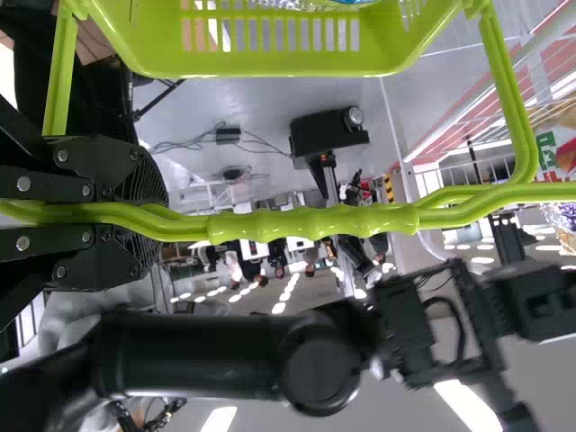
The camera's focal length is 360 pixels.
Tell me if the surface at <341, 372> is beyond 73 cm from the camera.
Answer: Nope.
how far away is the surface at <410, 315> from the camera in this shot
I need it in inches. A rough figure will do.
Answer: About 13 in.
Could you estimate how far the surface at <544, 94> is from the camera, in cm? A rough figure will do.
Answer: About 56 cm.
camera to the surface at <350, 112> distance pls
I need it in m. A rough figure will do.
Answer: About 2.66 m.
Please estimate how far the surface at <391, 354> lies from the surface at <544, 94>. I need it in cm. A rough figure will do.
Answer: About 52 cm.
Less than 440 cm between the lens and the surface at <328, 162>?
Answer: Yep.
